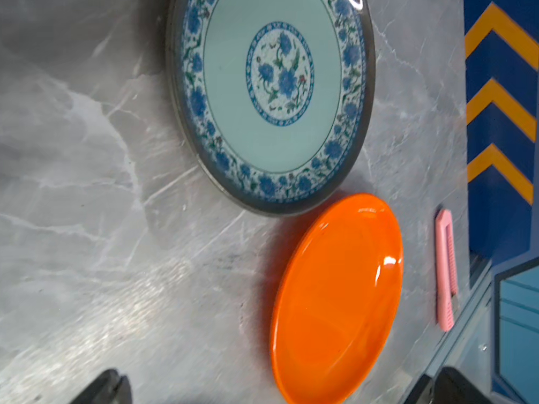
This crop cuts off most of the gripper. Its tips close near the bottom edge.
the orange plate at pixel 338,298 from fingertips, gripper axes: Right: 0.05 m, down: 0.11 m, forward: 0.15 m
